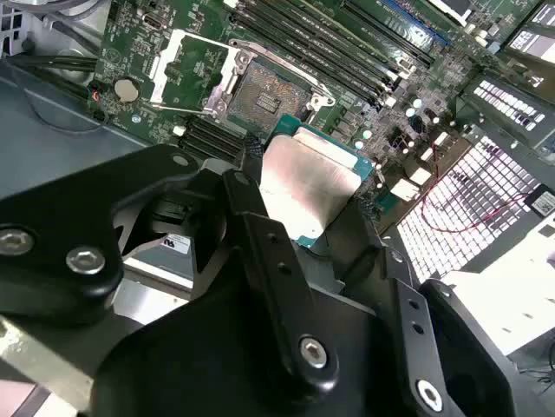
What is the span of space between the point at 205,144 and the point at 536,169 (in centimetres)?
26.2

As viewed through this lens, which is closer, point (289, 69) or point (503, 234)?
point (503, 234)

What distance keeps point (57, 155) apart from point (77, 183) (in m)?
0.221

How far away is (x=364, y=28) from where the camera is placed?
0.877ft

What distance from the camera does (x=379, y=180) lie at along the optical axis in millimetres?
346

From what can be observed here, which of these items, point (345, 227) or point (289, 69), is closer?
point (345, 227)

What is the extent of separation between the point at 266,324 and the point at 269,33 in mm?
260

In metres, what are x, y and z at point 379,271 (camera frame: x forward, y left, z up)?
(0.112, -0.034, -0.021)

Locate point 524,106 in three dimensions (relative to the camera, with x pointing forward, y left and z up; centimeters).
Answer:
(22.5, -16.4, 6.6)

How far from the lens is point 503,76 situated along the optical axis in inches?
9.37

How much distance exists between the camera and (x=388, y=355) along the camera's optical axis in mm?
79

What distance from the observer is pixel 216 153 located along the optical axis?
335 millimetres

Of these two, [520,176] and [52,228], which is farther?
[520,176]

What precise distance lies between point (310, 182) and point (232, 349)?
0.096 meters

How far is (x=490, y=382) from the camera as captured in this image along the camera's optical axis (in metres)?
0.087

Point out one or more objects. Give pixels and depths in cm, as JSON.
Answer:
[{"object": "cover", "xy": [164, 65], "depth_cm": 24.4}]

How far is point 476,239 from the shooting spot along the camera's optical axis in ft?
0.804

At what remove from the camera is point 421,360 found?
0.243 ft
